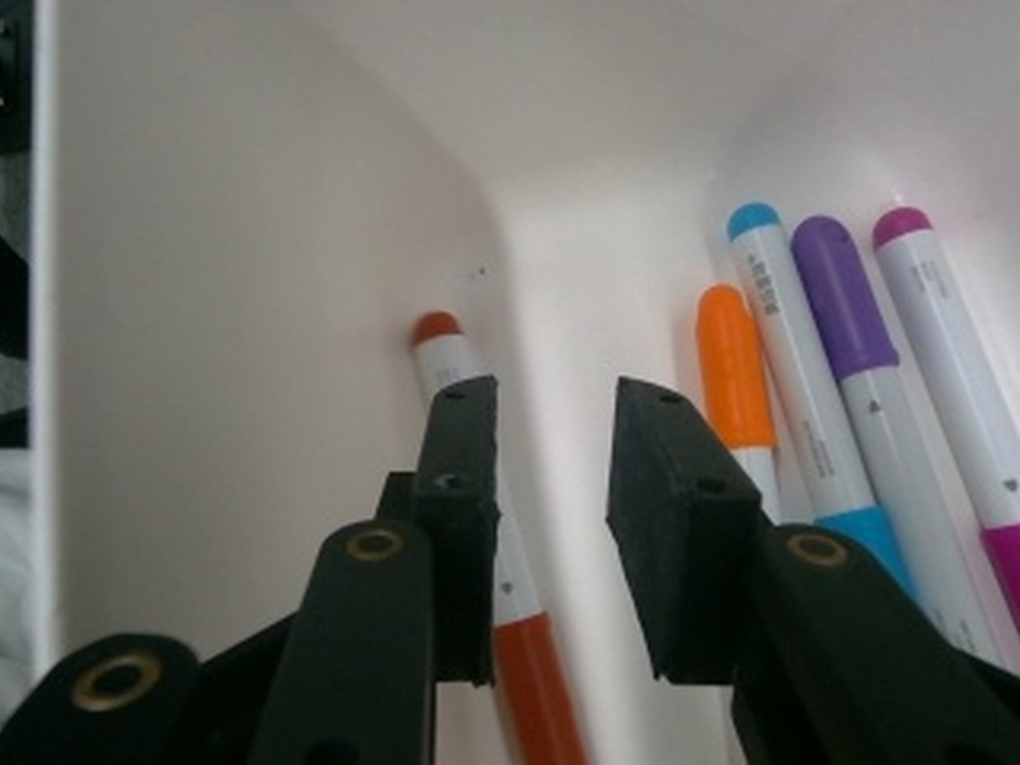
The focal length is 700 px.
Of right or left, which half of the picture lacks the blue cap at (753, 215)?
left
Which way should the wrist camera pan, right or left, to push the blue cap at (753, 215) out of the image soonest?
left
